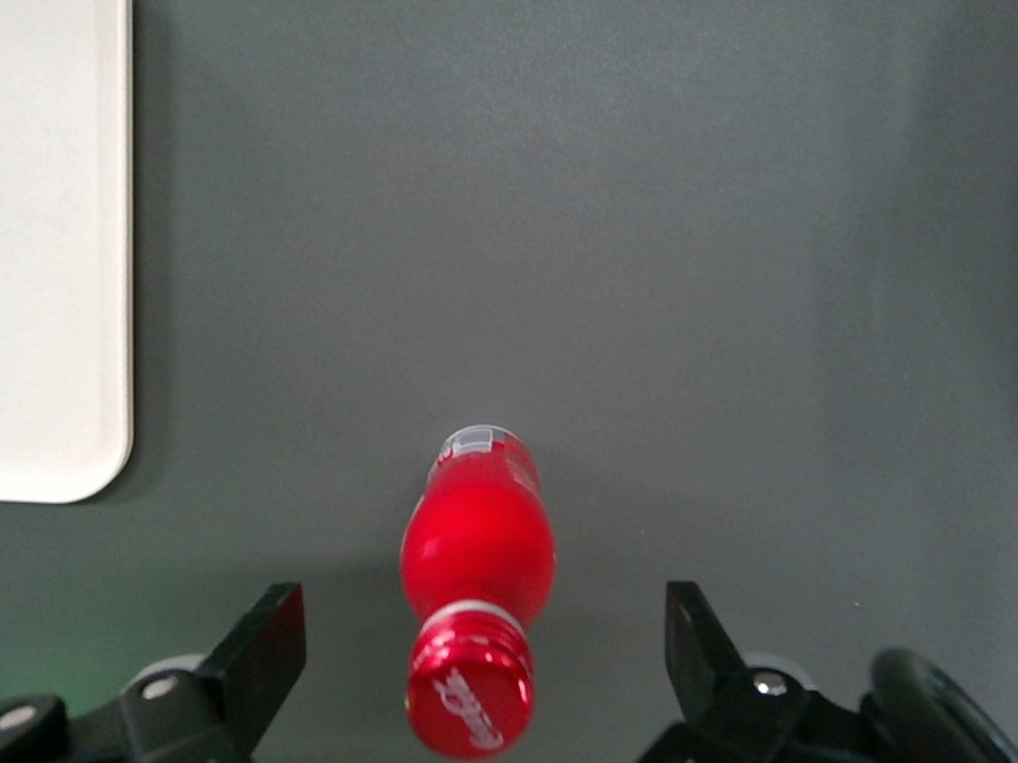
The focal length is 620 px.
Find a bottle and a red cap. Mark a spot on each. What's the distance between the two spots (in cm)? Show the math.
Bottle: pixel (479, 544), depth ~ 18.0 cm
Red cap: pixel (471, 682), depth ~ 13.7 cm
Gap in the image plane ~ 2.0 cm
Depth gap = 18.0 - 13.7 = 4.3 cm
Straight-line distance = sqrt(gap in the image plane**2 + depth gap**2) = sqrt(2.0**2 + 4.3**2) = 4.7 cm
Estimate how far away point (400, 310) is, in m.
0.300
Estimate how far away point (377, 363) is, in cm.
30.2
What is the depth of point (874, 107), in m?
0.303
